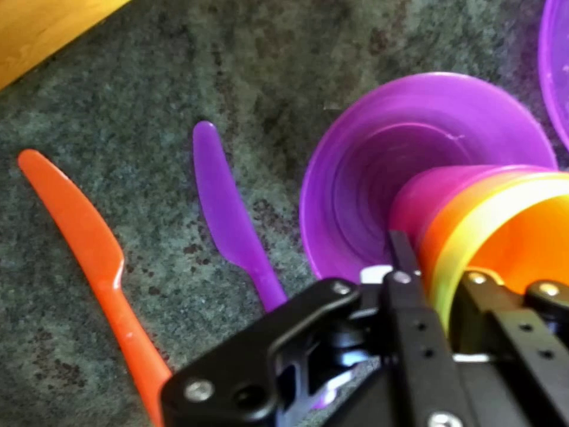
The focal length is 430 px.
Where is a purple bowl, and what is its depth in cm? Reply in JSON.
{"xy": [354, 178], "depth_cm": 22.8}
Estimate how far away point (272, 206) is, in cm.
23.5
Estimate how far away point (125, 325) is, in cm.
23.4
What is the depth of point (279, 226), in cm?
23.8
